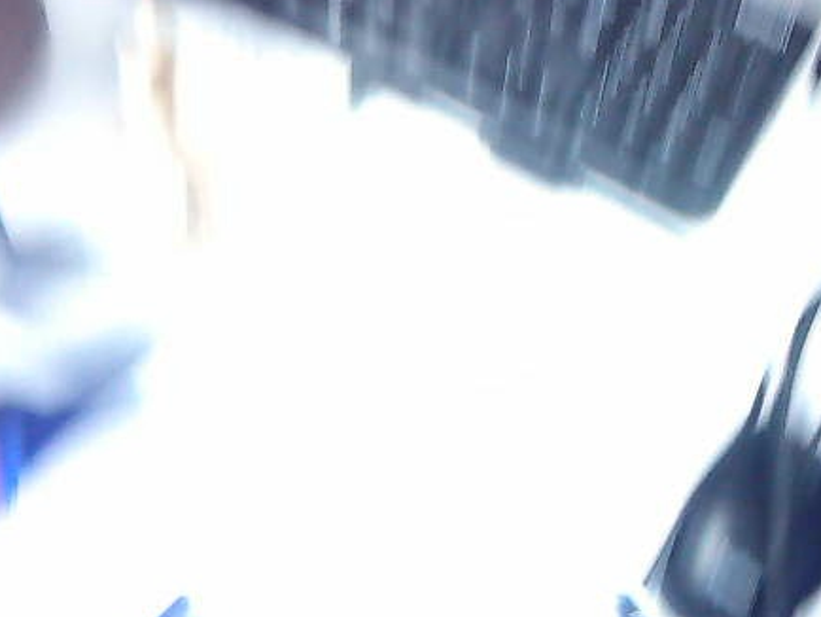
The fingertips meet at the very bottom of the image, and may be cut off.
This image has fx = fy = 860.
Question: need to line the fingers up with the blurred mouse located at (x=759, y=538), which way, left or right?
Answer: right

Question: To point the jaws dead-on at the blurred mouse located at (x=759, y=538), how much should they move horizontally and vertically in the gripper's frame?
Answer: 0.110 meters right; 0.178 meters down

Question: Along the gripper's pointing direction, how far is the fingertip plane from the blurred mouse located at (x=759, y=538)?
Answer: 0.167 meters

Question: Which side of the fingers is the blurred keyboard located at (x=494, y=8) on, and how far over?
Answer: 0.006 meters right

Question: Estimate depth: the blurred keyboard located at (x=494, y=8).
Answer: 0.423 meters

